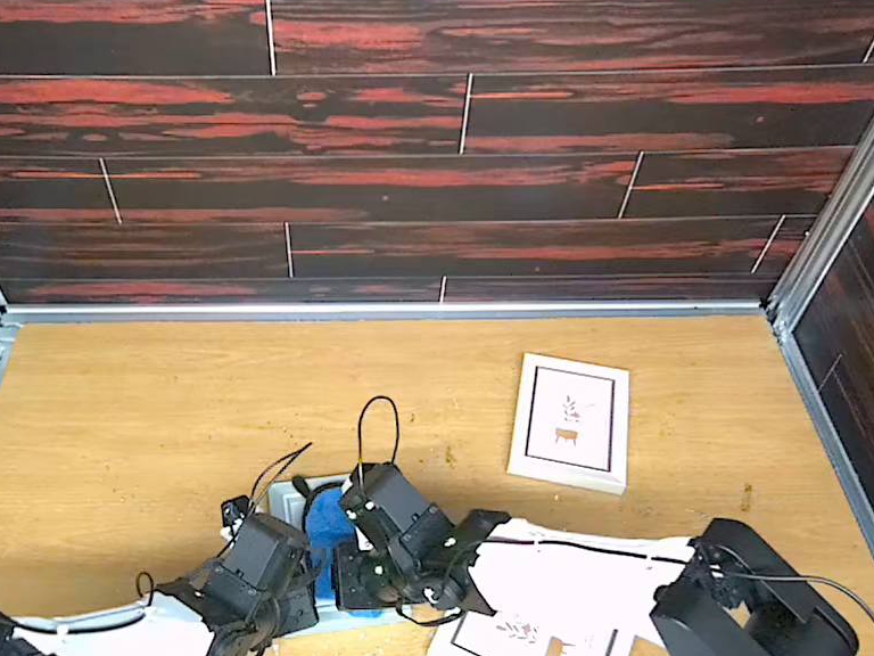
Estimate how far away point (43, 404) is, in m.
1.137
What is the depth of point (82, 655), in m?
0.512
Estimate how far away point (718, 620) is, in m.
0.496
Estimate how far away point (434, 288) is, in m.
1.249
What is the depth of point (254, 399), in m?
1.138
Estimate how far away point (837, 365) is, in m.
1.149
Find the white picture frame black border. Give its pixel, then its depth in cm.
(568, 427), 109.1 cm
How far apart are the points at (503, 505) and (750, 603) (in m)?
0.494
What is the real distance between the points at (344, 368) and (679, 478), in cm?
46.5
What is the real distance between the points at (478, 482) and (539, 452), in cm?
9.1
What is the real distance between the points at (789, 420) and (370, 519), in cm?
68.7
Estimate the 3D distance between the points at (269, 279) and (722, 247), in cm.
65.1
